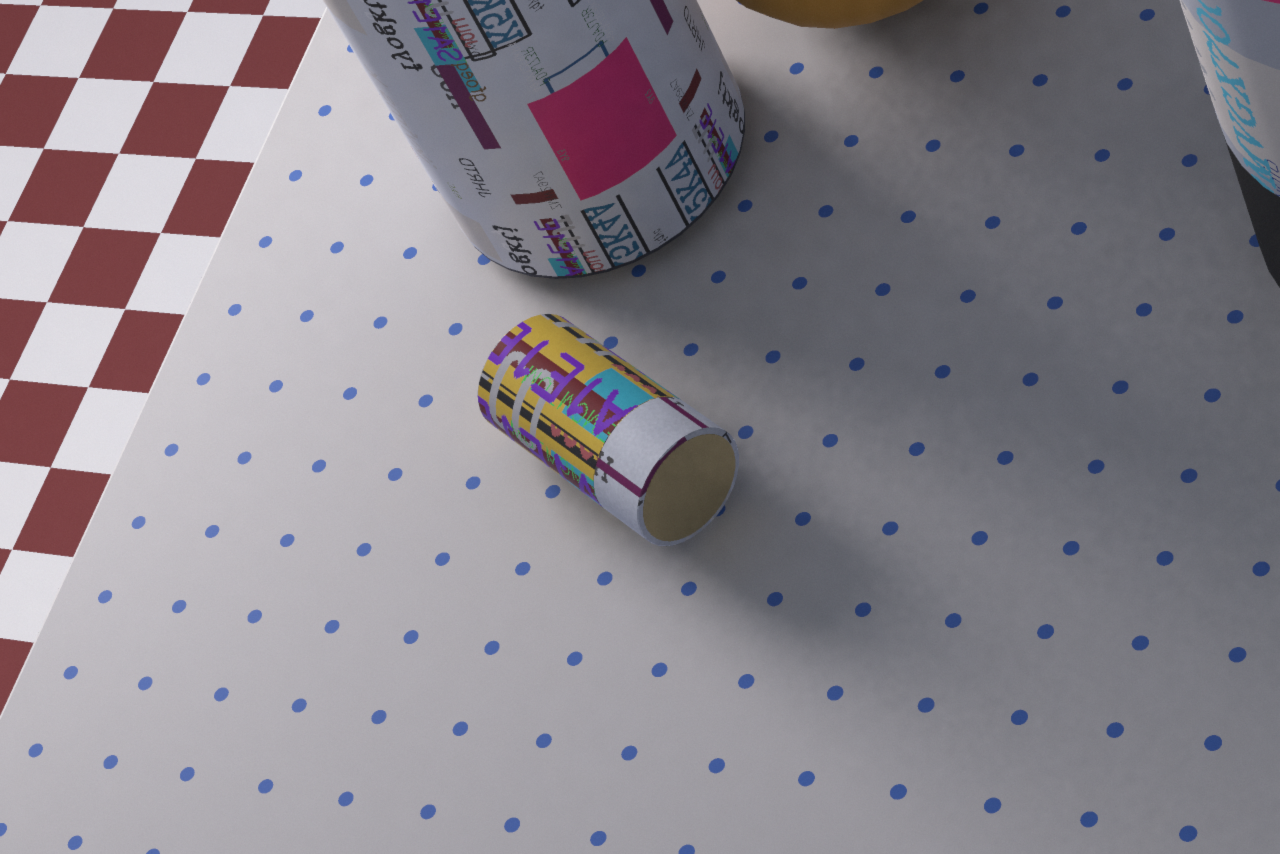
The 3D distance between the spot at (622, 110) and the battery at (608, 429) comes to 6.6 cm.
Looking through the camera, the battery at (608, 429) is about 68.9 cm away.
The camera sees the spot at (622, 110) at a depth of 70.9 cm.
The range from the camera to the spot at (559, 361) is 70.2 cm.
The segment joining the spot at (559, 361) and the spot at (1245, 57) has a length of 15.6 cm.
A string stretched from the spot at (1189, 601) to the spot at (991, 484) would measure 4.9 cm.
